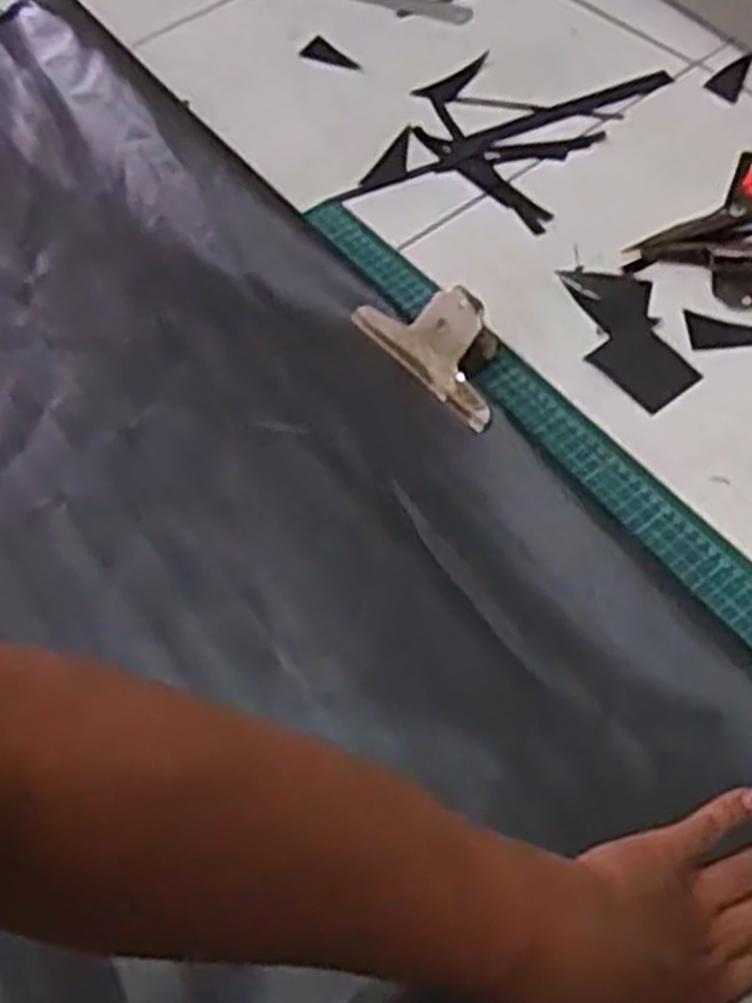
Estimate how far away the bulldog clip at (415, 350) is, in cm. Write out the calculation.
Edges: (359, 307), (489, 424)
Real size ≈ 11.9 cm
Size in the image = √((489 - 359)² + (424 - 307)²) = 175 px
Focal length ≈ 1040 px
Distance from the camera = focal length × real size / size in the image = 1040 × 11.9 / 175 = 70.7 cm
